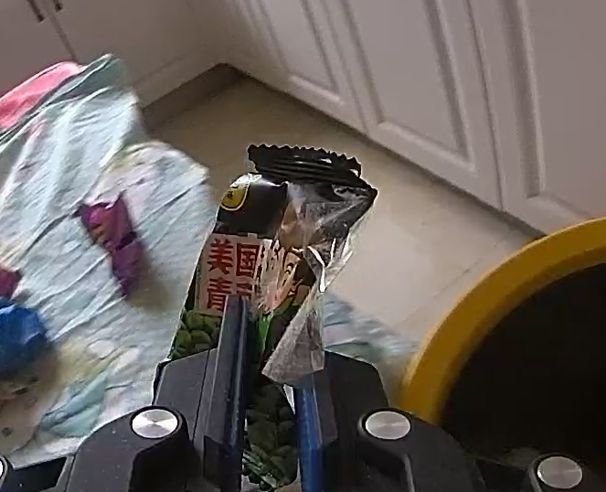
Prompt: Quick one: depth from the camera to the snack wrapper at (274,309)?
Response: ~107mm.

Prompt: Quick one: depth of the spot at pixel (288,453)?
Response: ~105mm.

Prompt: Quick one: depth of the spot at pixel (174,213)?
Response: ~376mm.

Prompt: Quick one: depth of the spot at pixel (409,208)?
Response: ~1136mm.

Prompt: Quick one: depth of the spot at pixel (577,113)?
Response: ~624mm.

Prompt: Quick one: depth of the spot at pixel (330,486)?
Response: ~71mm.

